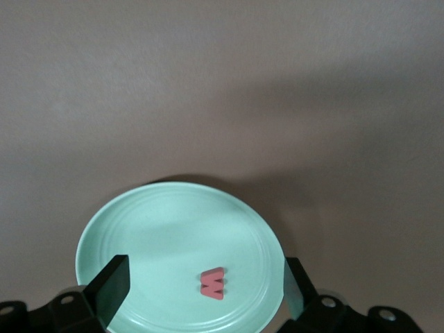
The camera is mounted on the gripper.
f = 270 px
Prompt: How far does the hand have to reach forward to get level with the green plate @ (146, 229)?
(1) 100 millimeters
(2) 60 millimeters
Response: (1)

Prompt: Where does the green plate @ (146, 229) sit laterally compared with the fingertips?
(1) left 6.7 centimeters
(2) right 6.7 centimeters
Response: (1)

